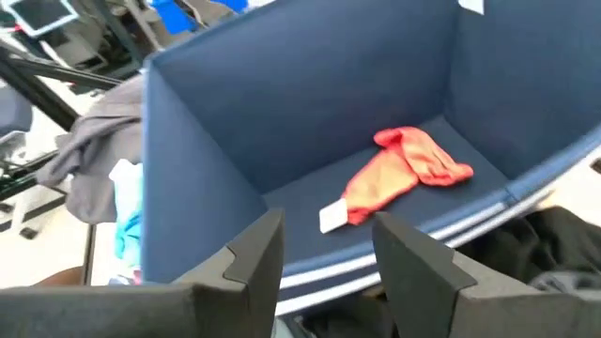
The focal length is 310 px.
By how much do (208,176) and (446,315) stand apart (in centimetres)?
29.8

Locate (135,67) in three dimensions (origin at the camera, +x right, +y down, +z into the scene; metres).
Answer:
(-1.269, -0.791, 2.304)

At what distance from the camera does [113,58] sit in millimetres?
2419

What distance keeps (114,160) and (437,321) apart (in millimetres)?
525

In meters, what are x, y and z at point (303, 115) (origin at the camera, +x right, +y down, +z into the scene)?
(0.003, -0.076, 0.421)

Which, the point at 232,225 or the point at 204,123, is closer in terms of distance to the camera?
the point at 232,225

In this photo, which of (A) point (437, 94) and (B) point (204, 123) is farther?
(A) point (437, 94)

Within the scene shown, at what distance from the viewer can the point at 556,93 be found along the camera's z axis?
0.299 m

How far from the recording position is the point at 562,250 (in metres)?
0.306

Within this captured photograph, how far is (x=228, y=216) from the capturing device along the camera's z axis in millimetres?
329

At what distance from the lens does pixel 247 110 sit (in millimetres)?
391

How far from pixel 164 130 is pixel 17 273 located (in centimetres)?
183.6

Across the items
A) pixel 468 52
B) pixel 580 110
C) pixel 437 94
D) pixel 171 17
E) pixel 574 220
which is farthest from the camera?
pixel 171 17

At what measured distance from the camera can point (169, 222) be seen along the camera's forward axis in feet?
0.709

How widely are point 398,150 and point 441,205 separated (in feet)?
0.323

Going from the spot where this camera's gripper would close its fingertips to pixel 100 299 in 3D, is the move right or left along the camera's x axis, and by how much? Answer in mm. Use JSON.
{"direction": "left", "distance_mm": 34}

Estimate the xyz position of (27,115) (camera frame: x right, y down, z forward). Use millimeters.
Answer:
(-1360, -276, 1494)

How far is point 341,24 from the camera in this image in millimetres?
357

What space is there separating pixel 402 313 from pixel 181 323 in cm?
6.6

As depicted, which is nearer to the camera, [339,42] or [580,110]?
[580,110]

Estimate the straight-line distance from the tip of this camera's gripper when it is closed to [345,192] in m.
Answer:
0.350

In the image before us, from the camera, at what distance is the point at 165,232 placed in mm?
205

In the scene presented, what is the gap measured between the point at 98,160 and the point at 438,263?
0.543 m

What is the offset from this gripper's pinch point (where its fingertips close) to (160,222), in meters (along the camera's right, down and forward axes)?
(-0.106, 0.017, 0.095)

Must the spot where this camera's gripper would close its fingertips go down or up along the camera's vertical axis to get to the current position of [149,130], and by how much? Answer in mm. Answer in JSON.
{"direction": "up", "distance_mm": 51}

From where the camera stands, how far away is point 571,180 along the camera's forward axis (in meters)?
0.387

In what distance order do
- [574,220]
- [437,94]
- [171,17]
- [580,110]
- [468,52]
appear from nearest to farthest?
[580,110] → [574,220] → [468,52] → [437,94] → [171,17]
